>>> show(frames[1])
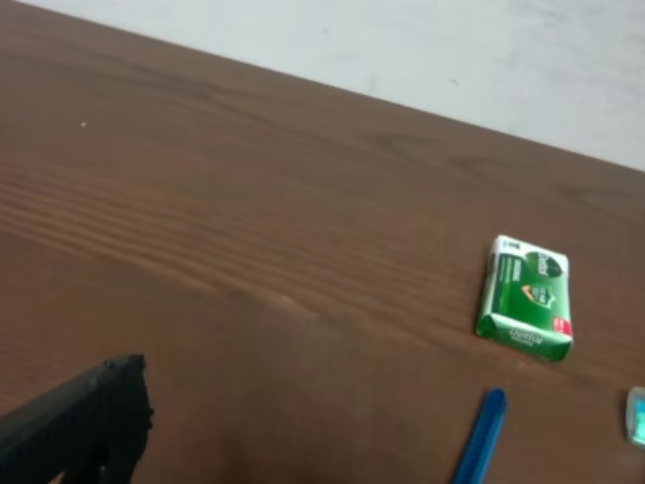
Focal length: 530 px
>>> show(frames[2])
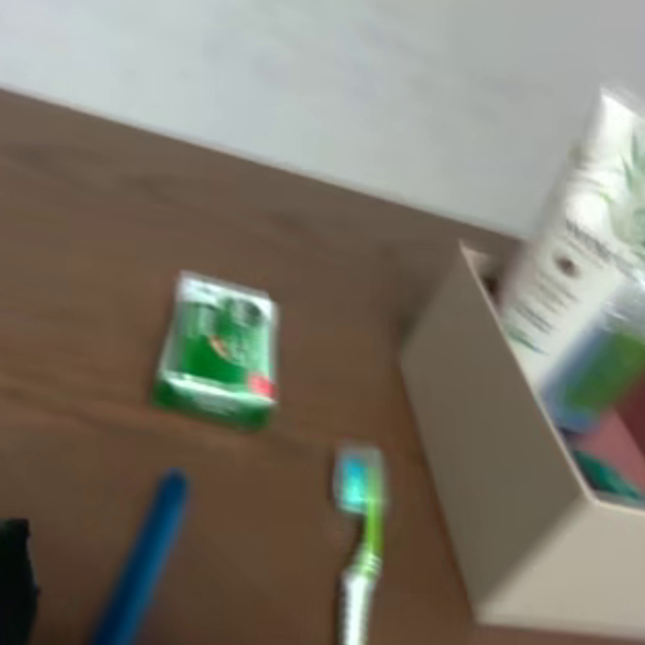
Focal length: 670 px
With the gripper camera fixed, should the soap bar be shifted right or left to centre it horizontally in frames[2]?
right
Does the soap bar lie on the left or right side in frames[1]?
right
